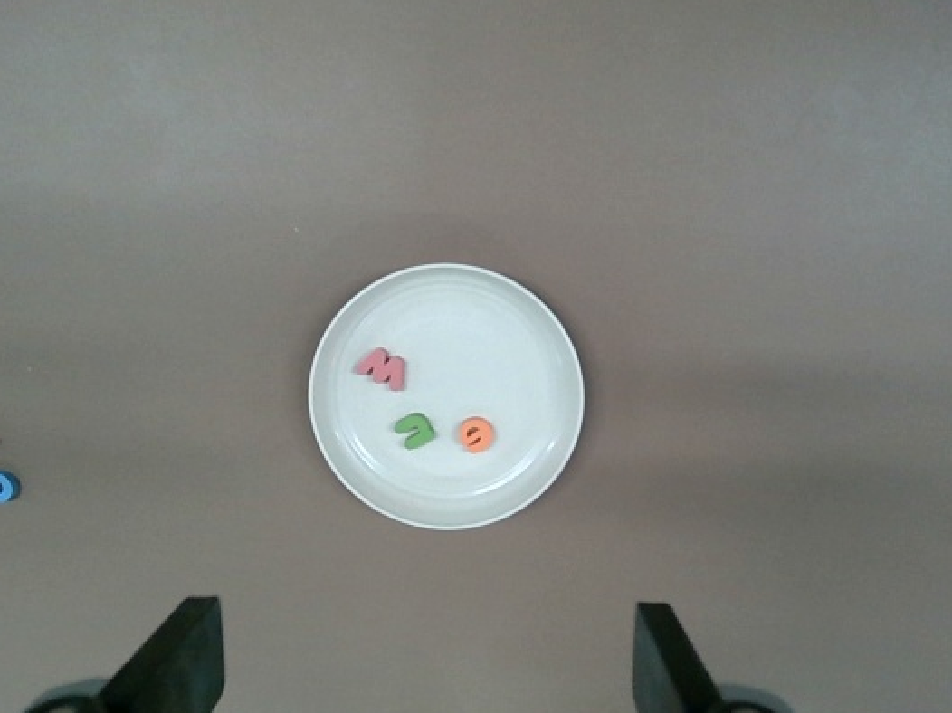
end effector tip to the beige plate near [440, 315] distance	36 centimeters
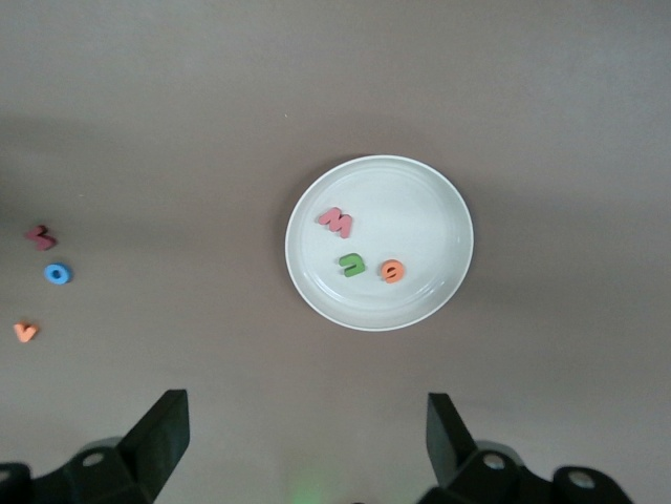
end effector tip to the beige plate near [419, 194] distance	30 centimeters
